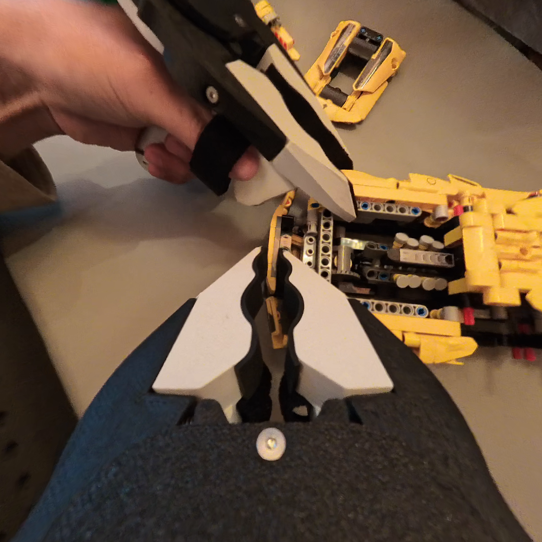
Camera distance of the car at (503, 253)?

12.4 centimetres

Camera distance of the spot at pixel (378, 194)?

15.1 centimetres

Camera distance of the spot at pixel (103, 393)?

6.3 centimetres

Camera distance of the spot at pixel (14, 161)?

18.2 centimetres

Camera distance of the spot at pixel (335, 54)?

22.5 centimetres

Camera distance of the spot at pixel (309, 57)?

24.5 centimetres

